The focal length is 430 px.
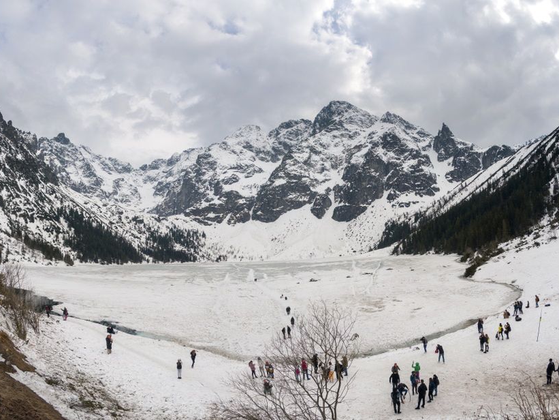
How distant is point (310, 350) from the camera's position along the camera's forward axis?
3173cm

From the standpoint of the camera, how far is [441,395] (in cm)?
2404

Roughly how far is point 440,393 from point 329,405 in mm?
13805

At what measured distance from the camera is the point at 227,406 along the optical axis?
78.1 ft

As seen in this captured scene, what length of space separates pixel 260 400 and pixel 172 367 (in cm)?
925

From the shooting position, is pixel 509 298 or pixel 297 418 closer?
pixel 297 418

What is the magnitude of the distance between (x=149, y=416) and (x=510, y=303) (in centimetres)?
4028

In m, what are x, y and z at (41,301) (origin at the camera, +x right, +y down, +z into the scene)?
(-28.25, 10.78, 51.40)

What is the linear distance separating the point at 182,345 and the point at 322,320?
12.8 metres

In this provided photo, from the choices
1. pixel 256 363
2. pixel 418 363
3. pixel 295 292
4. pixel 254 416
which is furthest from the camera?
pixel 295 292

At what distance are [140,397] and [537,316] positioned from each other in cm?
3219

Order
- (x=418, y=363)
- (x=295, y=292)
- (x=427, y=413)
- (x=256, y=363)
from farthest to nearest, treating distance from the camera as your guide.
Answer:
(x=295, y=292) > (x=256, y=363) > (x=418, y=363) > (x=427, y=413)

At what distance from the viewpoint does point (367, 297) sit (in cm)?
5927

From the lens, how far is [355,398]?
2484 centimetres

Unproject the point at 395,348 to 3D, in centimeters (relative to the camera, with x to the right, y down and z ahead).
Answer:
(964, 1148, 3605)

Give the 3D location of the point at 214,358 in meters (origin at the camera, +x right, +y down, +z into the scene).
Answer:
(-5.18, 11.80, 34.35)

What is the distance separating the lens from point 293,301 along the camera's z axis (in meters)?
61.6

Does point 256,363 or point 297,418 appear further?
point 256,363

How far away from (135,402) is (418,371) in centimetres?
1596

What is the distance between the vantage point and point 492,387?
2414 cm

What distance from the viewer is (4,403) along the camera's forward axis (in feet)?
46.9

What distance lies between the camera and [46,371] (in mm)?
22339

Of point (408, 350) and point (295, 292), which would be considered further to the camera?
point (295, 292)
